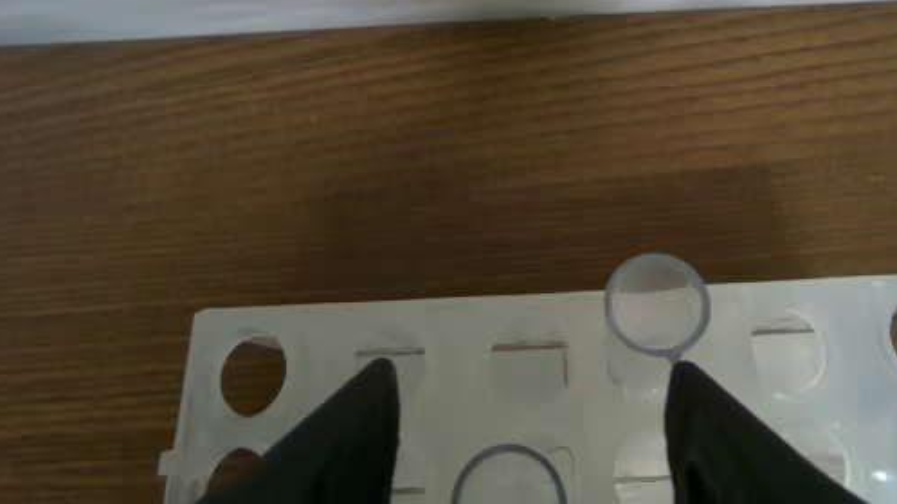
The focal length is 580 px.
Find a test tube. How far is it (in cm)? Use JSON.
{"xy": [658, 308], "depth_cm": 13.2}
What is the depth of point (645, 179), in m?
0.242
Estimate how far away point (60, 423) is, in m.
0.211
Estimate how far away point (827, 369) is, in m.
0.128
